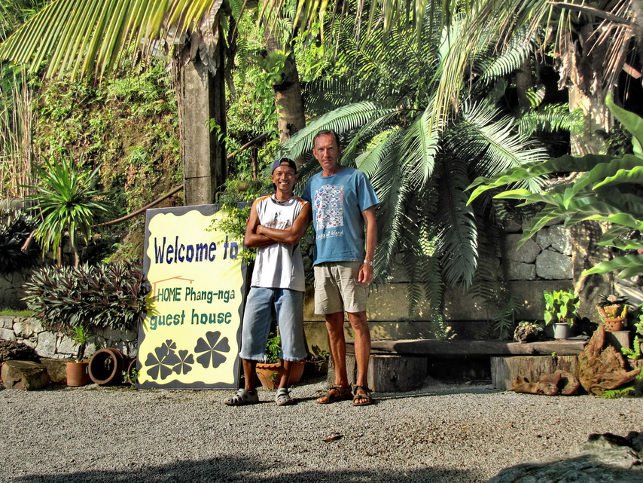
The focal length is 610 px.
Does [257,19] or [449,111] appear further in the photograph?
[449,111]

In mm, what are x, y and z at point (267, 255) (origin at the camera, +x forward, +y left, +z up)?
(4402, 392, -104)

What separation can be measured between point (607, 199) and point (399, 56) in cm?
307

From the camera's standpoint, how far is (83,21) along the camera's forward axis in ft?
7.89

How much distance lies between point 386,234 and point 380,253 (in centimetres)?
15

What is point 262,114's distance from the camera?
796 cm

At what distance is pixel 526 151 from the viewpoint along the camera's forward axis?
4.60 meters

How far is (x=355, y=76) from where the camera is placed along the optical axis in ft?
17.9

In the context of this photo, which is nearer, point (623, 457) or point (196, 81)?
point (623, 457)

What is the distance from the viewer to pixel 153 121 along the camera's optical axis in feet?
30.8

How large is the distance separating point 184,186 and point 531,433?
3657 millimetres

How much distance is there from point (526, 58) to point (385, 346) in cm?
274

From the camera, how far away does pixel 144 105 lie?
9.46m

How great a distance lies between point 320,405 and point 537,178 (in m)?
2.19

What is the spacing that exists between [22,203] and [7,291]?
1.23 m

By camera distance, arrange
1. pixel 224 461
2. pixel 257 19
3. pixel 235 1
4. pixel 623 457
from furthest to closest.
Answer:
pixel 235 1
pixel 224 461
pixel 257 19
pixel 623 457

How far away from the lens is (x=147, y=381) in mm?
5037

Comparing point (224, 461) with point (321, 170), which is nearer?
point (224, 461)

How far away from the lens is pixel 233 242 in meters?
5.04

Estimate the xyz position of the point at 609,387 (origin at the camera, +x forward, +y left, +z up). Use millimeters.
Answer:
(4033, -1908, -968)

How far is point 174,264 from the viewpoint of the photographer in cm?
522

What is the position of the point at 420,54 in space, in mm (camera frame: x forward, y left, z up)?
(5072, -825, 1557)

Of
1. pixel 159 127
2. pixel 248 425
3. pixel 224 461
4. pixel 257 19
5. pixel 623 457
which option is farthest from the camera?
pixel 159 127
